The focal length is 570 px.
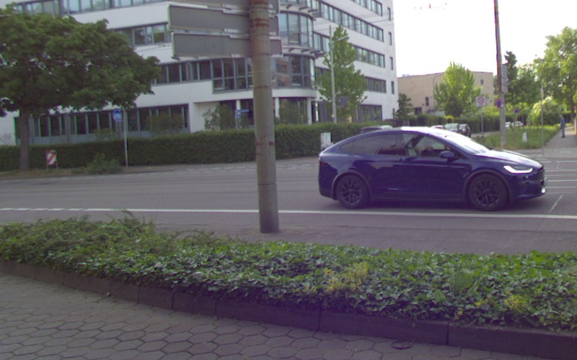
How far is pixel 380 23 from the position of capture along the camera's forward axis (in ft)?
222

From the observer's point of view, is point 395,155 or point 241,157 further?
point 241,157

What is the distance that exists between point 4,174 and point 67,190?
15.4m

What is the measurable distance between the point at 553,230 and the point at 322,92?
34033mm

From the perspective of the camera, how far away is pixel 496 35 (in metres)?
28.5

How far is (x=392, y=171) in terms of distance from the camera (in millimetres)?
11597

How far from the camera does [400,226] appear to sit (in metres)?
10.0

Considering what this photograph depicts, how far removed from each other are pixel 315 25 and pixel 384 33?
2062 cm

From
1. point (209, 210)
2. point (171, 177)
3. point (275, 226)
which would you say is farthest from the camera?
point (171, 177)

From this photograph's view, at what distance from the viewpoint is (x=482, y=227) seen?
368 inches

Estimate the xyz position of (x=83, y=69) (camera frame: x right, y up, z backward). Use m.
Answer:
(-10.97, 5.92, -32.84)

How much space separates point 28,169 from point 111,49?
8.39m

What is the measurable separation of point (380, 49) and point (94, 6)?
3313 cm

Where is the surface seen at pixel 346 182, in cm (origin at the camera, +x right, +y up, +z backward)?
(125, -5, -1216)

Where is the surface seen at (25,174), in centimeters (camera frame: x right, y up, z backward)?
(-1475, 40, -3547)

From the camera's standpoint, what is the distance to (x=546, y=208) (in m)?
10.5

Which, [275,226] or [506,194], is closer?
[275,226]

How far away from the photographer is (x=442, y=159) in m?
11.1

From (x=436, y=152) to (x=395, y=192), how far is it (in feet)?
3.87

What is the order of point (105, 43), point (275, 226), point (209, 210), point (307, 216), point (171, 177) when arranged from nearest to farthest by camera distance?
point (275, 226) → point (307, 216) → point (209, 210) → point (171, 177) → point (105, 43)

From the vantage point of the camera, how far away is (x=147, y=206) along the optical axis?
1594cm

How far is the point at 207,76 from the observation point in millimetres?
43896
